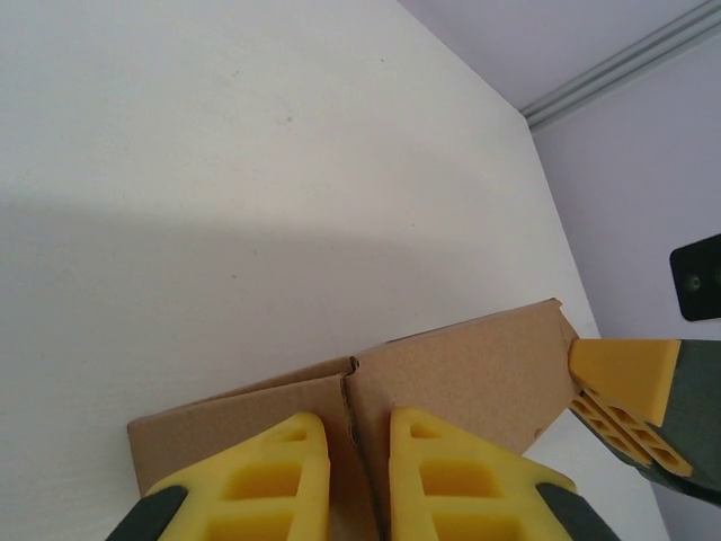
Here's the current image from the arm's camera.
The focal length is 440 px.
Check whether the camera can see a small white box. Nope.
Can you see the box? Yep.
